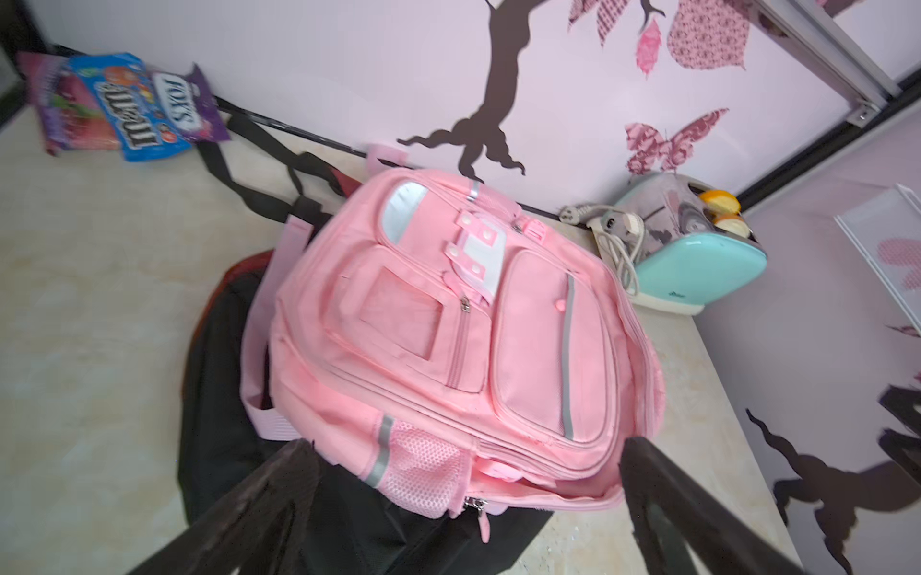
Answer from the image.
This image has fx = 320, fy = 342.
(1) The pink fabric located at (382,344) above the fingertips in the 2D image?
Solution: yes
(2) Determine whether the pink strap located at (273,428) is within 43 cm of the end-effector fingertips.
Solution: yes
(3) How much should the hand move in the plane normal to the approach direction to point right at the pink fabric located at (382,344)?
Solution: left: 6.6 cm and down: 7.7 cm
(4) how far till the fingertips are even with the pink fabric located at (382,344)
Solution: 15.1 cm
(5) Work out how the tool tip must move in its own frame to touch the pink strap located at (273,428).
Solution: left: 14.4 cm, down: 11.8 cm and forward: 10.7 cm
